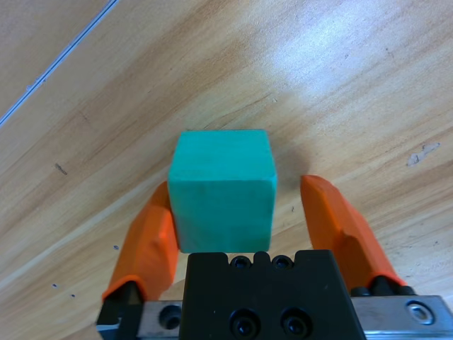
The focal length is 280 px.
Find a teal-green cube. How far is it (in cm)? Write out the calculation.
Position in the image: (222, 176)
Opposite edges: (169, 192), (275, 190)
Span in pixels = sqrt((275 - 169)^2 + (192 - 190)^2) = 106 px
Actual span: about 4.0 cm
Distance from the camera = focal length * actual span / span in pixels = 280 * 4.0 / 106 = 10.6 cm
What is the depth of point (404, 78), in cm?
12.0
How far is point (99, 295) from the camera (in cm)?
21.2
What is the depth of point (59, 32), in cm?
11.0
